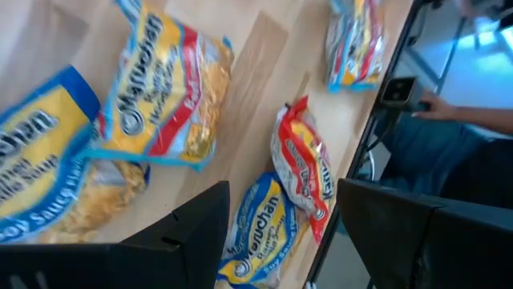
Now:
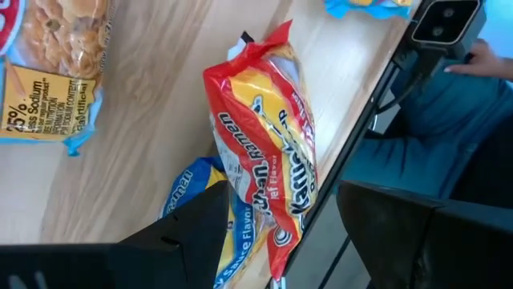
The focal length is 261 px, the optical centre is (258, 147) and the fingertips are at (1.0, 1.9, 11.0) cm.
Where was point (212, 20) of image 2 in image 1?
[264, 99]
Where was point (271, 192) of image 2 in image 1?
[310, 186]
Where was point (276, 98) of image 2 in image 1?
[308, 134]
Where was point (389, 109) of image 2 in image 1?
[375, 147]
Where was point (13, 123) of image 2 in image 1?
[186, 150]
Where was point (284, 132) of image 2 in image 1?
[315, 151]
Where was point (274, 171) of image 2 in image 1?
[312, 172]
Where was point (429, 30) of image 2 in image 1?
[391, 95]
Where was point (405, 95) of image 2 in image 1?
[384, 135]
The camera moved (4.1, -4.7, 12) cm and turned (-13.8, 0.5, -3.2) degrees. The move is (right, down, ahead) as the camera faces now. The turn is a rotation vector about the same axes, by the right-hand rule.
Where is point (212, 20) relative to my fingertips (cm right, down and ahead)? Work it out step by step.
Match in image 1: (264, 99)
Lens distortion: small
With the camera's turn undone = (264, 99) rotated by (13.8, -0.5, 3.2) degrees = (267, 30)
Parallax in x = 267 - 212 = 55 px
Pixels from centre = 267 - 258 = 9 px
Depth = (focal length * move right - pixels from centre * move ahead) / parallax = (261 * 4.1 - 9 * 12) / 55 = (1070.1 - 108) / 55 = 962.1 / 55 = 17.5 cm
Right of the camera = (x - centre x) * depth / focal length = (212 - 258) * 17.5 / 261 = -3.1 cm
Down from the camera = (y - centre y) * depth / focal length = (20 - 147) * 17.5 / 261 = -8.5 cm
From the fingertips = (right, down, depth) - fingertips = (-3.1, -8.5, 17.5) - (1.0, 1.9, 11.0) = (-4.1, -10.4, 6.5) cm
If I closed now, would that point be between the fingertips? no
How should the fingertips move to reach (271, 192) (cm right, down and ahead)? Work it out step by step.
Match in image 1: (310, 186)
Lens distortion: small
With the camera's turn undone = (310, 186) rotated by (13.8, -0.5, 3.2) degrees = (307, 126)
Parallax in y = 126 - 192 = -66 px
Pixels from centre = 126 - 147 = -21 px
Depth = (focal length * move down - pixels from centre * move ahead) / parallax = (261 * (-4.7) - (-21) * 12) / (-66) = (-1226.7 - (-252)) / (-66) = -974.7 / (-66) = 14.8 cm
Right of the camera = (x - centre x) * depth / focal length = (271 - 258) * 14.8 / 261 = 0.7 cm
Down from the camera = (y - centre y) * depth / focal length = (192 - 147) * 14.8 / 261 = 2.6 cm
From the fingertips = (right, down, depth) - fingertips = (0.7, 2.6, 14.8) - (1.0, 1.9, 11.0) = (-0.3, 0.7, 3.8) cm
If I closed now, would that point be between the fingertips? no
